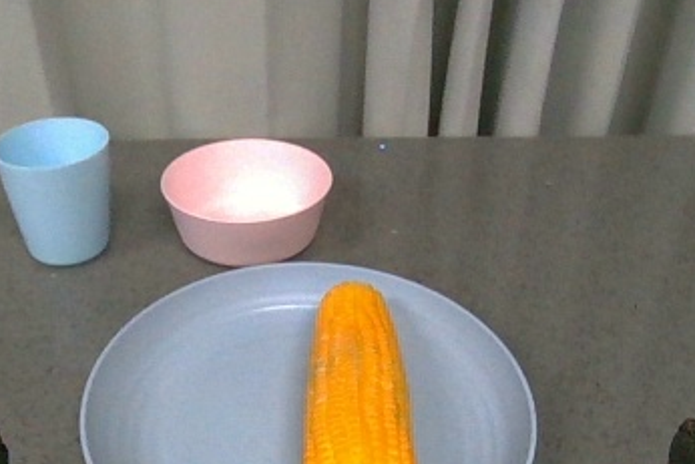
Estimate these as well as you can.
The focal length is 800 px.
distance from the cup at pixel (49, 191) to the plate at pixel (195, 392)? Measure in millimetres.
roughly 169 millimetres
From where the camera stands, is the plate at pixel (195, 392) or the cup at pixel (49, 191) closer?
It's the plate.
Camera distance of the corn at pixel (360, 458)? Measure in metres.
Roughly 0.339 metres.
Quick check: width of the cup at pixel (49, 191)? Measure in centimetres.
Around 6.6 centimetres across.
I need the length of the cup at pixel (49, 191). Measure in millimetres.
My estimate is 101 millimetres.
